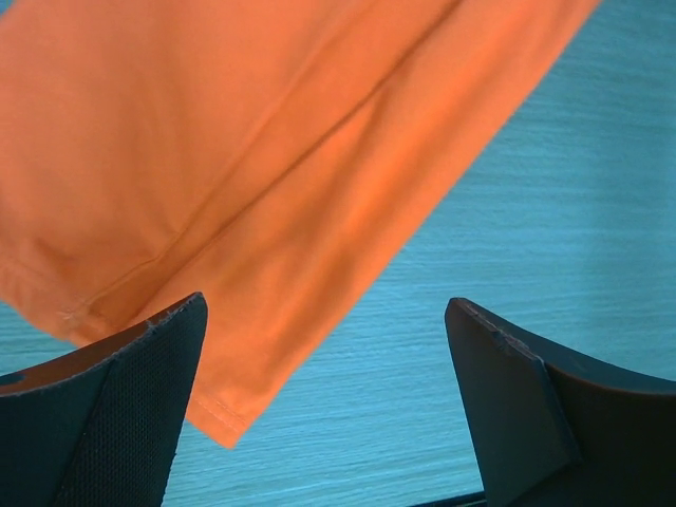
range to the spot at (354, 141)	24.3 centimetres.
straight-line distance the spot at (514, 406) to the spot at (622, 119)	30.1 centimetres.
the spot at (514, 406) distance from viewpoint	9.8 centimetres.
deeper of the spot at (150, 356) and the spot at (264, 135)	The spot at (264, 135).
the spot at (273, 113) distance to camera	22.8 centimetres.
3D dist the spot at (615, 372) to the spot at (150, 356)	10.5 centimetres.
